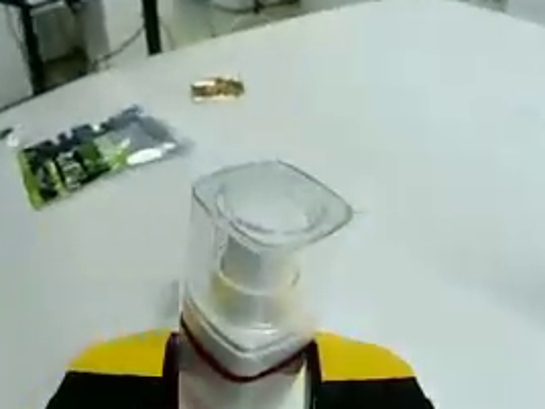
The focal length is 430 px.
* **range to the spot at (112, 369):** 3.3 in
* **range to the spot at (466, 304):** 9.7 in
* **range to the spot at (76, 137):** 15.9 in
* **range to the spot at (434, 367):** 8.5 in
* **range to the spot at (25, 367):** 8.1 in
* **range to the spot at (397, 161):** 14.8 in
